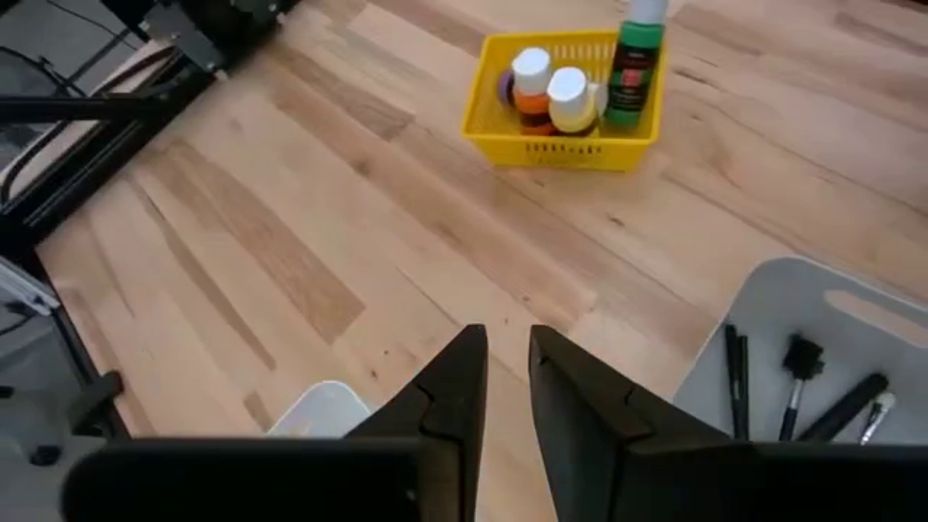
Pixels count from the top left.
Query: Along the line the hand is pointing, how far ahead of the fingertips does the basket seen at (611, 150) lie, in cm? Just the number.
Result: 27.3
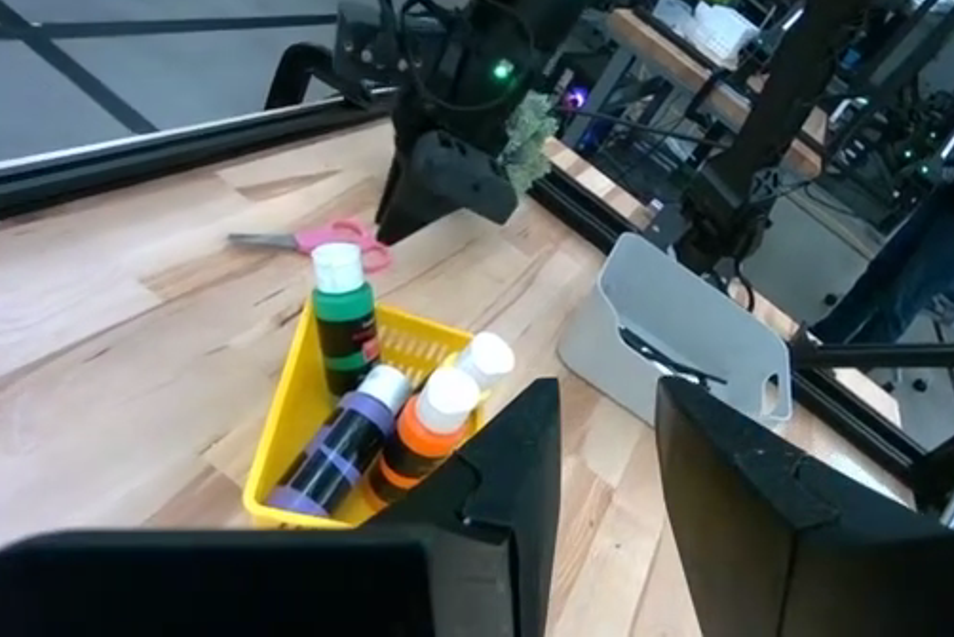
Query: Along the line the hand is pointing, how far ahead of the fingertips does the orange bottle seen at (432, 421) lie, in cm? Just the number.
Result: 17.0
